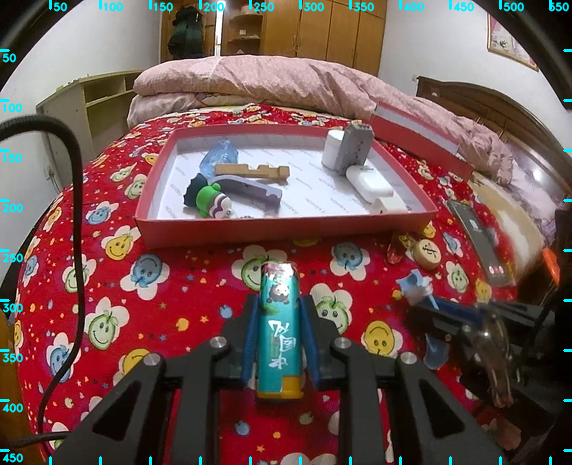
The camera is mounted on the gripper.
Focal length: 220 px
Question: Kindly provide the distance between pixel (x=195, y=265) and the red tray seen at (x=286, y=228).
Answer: 2.9 in

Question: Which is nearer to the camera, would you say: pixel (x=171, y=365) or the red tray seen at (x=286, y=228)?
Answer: Pixel (x=171, y=365) is closer.

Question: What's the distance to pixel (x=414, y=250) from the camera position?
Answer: I'd say 7.3 in.

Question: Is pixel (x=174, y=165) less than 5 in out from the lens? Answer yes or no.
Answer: No.

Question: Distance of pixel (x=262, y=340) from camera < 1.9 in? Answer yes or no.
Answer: No.

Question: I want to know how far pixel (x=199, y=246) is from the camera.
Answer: Looks like 6.4 in.

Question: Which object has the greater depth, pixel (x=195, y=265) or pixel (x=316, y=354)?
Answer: Pixel (x=195, y=265), by depth.

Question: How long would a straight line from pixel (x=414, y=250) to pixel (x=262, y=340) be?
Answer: Around 6.7 in.

